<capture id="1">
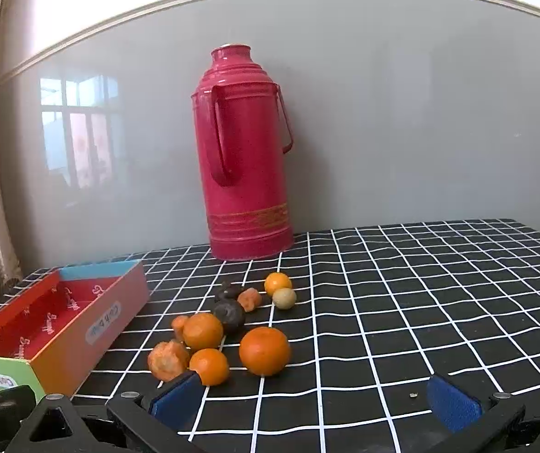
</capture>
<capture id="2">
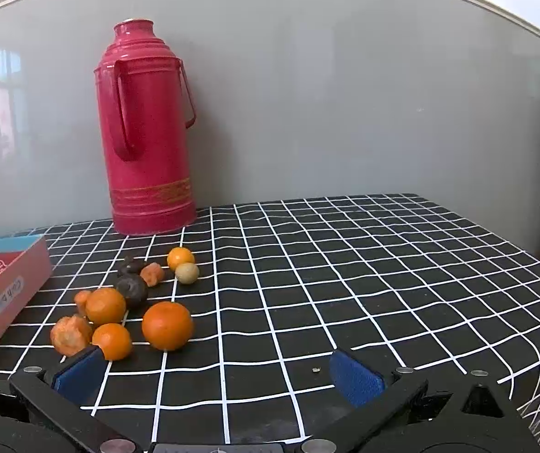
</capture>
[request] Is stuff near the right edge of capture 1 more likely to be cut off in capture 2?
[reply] no
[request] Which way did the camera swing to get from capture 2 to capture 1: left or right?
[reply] left
